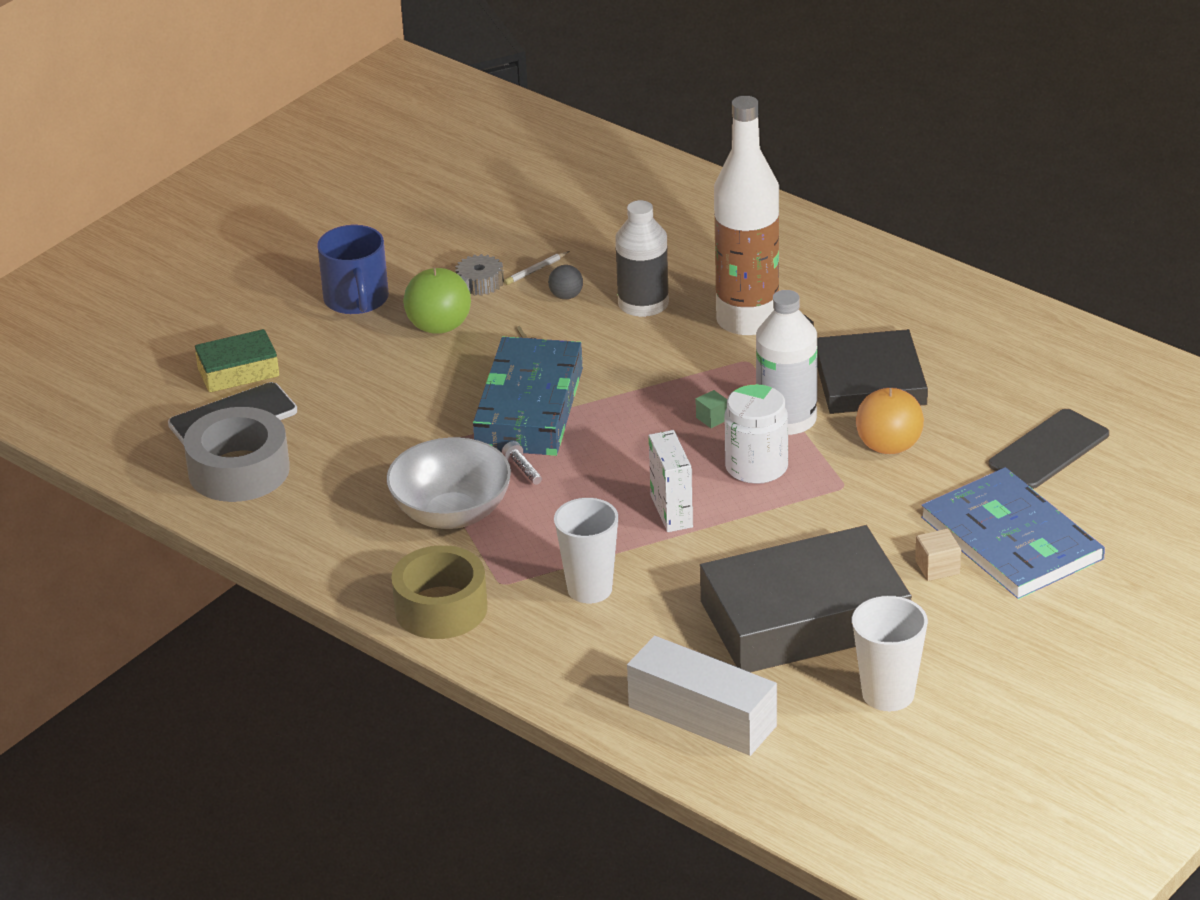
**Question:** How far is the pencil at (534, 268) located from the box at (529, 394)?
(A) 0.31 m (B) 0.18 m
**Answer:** A

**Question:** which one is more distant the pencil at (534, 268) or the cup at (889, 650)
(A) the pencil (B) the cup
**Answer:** A

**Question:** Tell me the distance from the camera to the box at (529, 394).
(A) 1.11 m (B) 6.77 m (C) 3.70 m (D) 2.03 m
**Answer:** C

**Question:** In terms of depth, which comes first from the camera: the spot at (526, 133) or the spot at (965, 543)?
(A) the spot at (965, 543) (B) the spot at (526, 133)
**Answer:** A

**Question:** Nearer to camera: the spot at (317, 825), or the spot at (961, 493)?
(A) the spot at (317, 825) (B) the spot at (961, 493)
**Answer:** B

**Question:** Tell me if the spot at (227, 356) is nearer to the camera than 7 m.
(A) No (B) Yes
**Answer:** B

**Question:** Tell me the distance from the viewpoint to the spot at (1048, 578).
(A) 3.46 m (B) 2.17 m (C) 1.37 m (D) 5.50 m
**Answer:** A

